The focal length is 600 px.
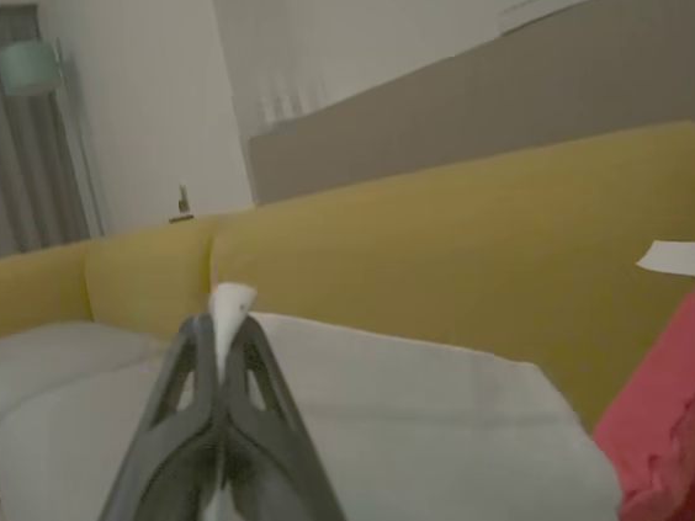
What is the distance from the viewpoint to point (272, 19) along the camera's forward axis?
190.4cm

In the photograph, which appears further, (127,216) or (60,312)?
(127,216)

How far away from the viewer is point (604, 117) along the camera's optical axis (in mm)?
1037

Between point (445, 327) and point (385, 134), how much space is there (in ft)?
2.001

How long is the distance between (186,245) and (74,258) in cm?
109.1

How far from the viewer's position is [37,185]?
10.444ft

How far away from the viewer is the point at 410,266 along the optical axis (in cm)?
96.6

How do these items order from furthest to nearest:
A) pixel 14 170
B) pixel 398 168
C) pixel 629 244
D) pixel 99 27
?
pixel 14 170
pixel 99 27
pixel 398 168
pixel 629 244

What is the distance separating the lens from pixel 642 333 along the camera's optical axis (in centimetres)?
71.6

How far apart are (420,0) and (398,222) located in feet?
2.720

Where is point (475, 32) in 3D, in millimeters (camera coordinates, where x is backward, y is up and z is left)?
(-1489, 522, -282)

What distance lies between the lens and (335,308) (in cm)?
112.3

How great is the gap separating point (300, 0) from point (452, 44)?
0.616 meters

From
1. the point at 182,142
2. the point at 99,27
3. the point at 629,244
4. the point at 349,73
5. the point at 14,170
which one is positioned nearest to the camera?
the point at 629,244

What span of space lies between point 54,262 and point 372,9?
5.334ft

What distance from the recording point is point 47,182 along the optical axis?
3.215 meters

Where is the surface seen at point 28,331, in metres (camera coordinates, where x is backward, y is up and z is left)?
(-2.176, -0.280, 1.249)

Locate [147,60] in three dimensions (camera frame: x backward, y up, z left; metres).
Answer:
(-2.229, 0.769, 0.759)

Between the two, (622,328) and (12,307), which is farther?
(12,307)

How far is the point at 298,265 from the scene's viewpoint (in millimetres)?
1205

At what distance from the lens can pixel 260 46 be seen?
1.872m

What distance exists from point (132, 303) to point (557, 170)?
5.009 feet
